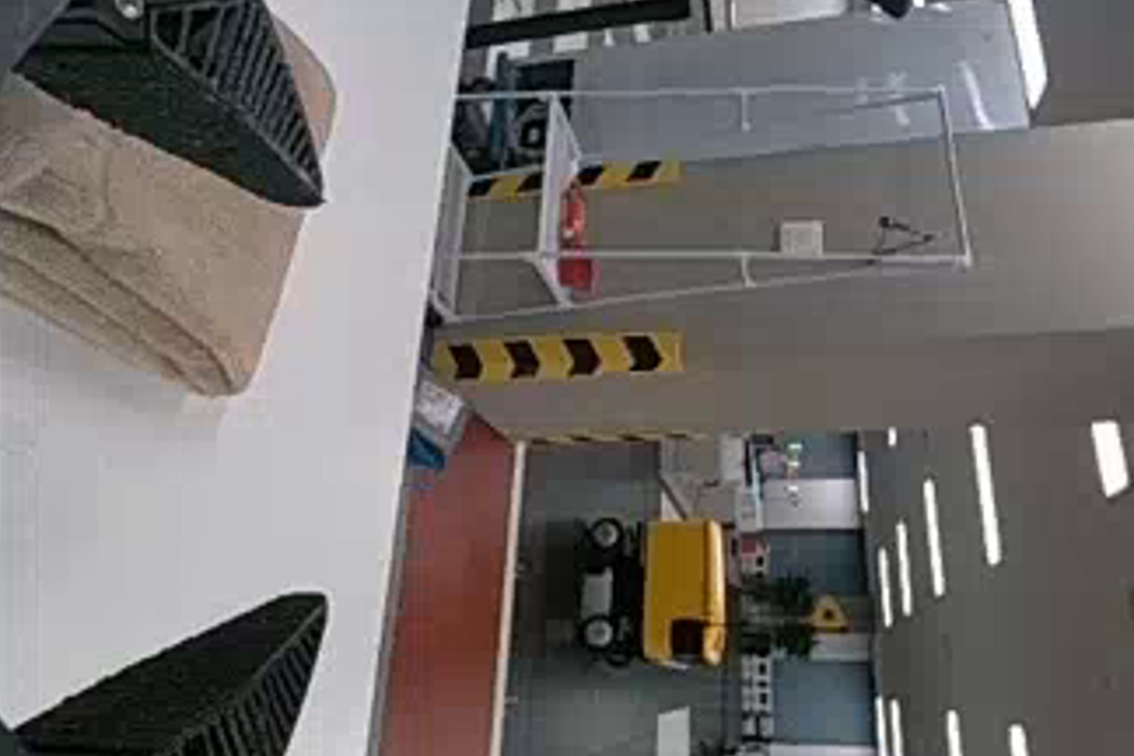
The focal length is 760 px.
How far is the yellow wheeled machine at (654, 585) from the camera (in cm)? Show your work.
True size ≈ 71.2 cm
Edges: (652, 659), (657, 522)
Apparent size = √((657 − 652)² + (659 − 522)²) = 137 px
Distance from the camera = focal length × true size / apparent size = 760 × 71.2 / 137 = 395.0 cm
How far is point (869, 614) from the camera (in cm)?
1249.0
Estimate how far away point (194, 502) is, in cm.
37.4
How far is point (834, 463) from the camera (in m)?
13.10
